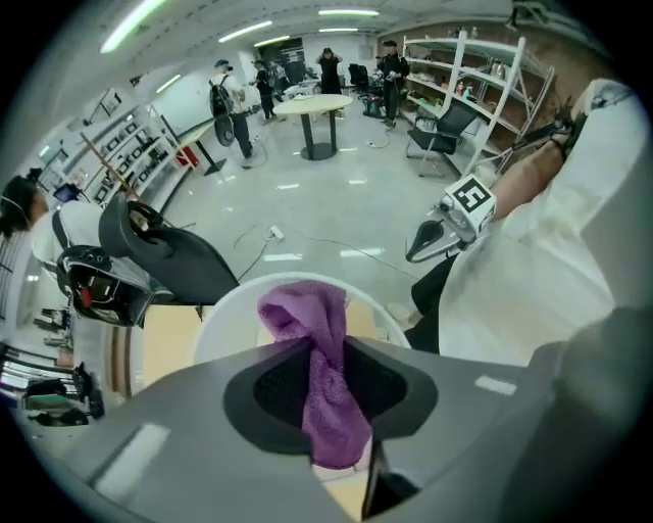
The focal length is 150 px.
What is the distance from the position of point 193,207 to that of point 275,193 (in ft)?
4.679

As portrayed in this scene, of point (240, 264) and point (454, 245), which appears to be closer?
point (454, 245)

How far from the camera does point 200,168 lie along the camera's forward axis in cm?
244.4

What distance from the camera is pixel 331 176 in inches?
70.33

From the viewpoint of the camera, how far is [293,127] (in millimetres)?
2657

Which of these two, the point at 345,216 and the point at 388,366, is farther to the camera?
the point at 345,216

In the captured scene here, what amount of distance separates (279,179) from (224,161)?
5.318ft

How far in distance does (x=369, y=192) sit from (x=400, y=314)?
129.9 cm

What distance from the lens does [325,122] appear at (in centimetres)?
264.9

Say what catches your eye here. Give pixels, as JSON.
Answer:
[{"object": "purple cloth", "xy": [320, 378]}]

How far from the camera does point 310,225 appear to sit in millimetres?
1480

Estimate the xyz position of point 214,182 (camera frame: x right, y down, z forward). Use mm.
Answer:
(-1845, -1314, 2065)

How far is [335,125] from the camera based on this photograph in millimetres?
1708

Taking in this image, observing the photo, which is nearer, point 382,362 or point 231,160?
point 382,362

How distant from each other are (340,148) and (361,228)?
1.600 meters

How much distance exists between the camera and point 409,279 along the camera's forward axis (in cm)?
115.7

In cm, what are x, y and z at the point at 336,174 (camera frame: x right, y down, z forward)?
(13.2, -110.6, 179.7)

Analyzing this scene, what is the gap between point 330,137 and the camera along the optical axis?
227.9 centimetres
